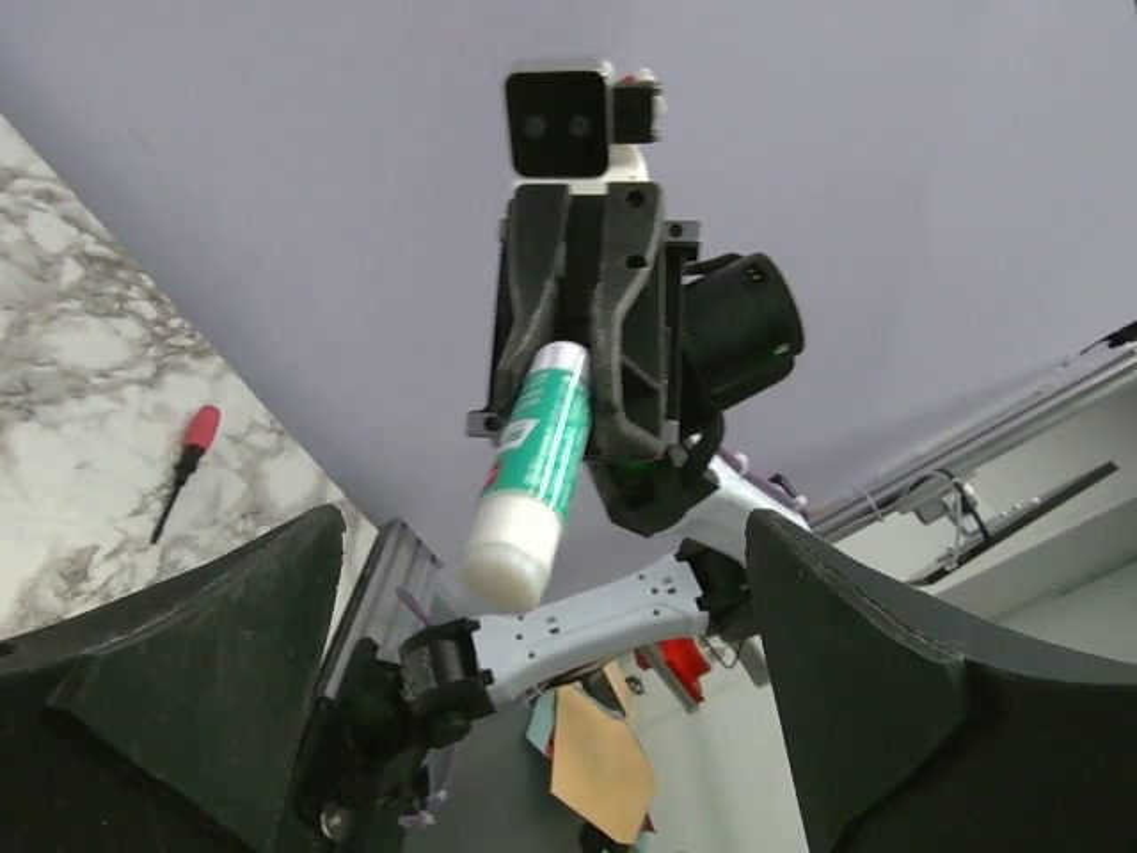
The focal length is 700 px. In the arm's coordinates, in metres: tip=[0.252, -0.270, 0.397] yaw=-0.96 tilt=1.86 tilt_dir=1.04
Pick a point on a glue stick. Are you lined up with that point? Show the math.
Glue stick: pixel (530, 484)
Spot straight below the gripper: (542, 523)
Offset right in the picture ≈ -0.010 m
Offset up in the picture ≈ -0.004 m
Picture right, in the arm's axes = (cos(yaw), sin(yaw)) = (cos(-0.96), sin(-0.96)) = (0.574, -0.819)
Picture up, in the arm's axes = (-sin(yaw), cos(yaw)) = (0.819, 0.574)
Move = offset right * picture right + offset up * picture up = -0.010 * (0.574, -0.819) + (-0.004) * (0.819, 0.574) = (-0.009, 0.006) m
New position = tip + move = (0.252, -0.270) + (-0.009, 0.006) = (0.243, -0.264) m
Distance to move = sqrt((-0.009)^2 + 0.006^2) = 0.011 m
Lined up (within 0.02 m)? 0.011 < 0.02, so yes
